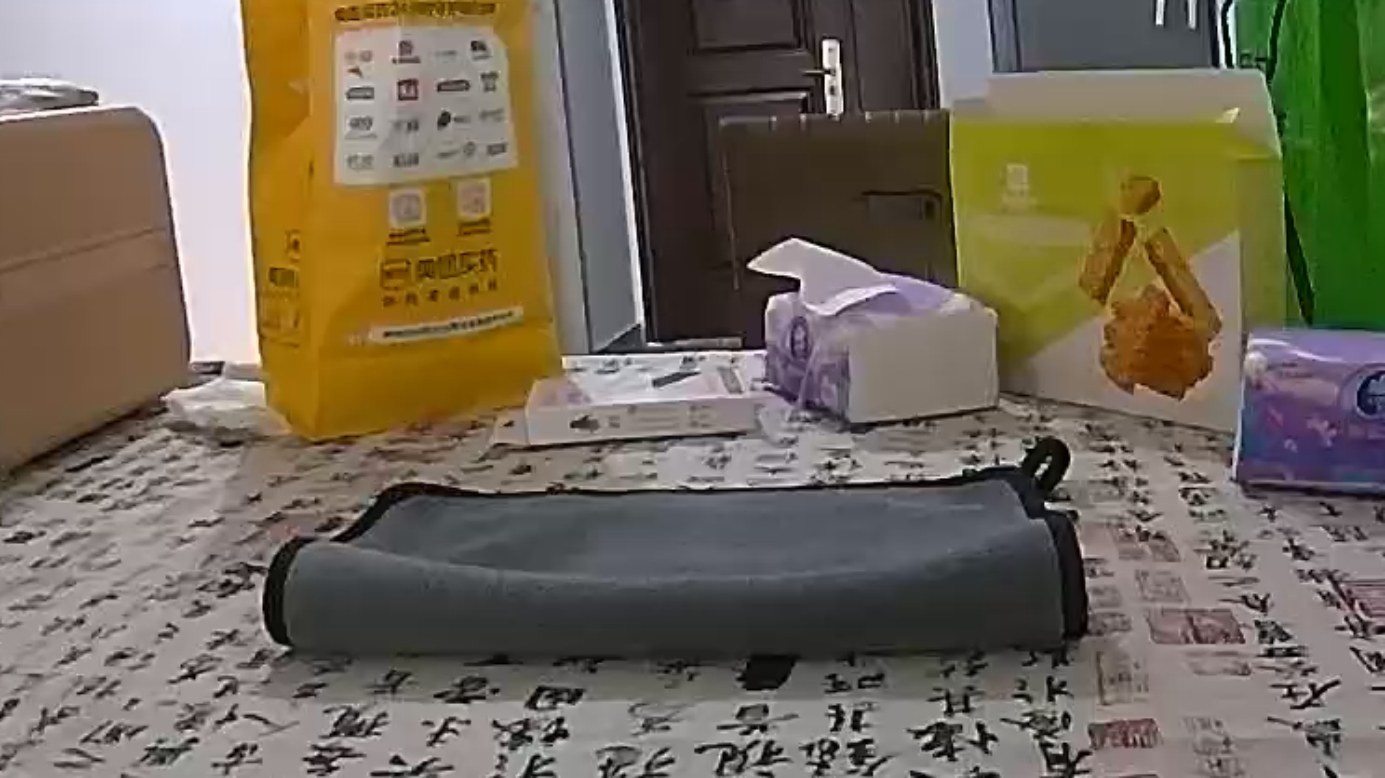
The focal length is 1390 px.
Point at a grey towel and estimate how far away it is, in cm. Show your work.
Location: (968, 563)
Opposite edges: (265, 595), (1077, 545)
Span in pixels = √((1077 − 265)² + (595 − 545)²) = 814 px
Actual span ≈ 29.1 cm
Depth = focal length × actual span ÷ span in pixels = 1390 × 29.1 ÷ 814 = 49.7 cm
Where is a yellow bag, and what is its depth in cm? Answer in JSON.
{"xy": [399, 252], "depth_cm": 83.6}
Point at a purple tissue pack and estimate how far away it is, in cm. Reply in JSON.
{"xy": [1341, 412], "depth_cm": 55.3}
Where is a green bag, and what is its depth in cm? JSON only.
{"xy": [1341, 34], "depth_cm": 64.5}
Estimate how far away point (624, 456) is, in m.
0.753
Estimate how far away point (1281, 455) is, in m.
0.574
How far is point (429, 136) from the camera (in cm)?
81.7
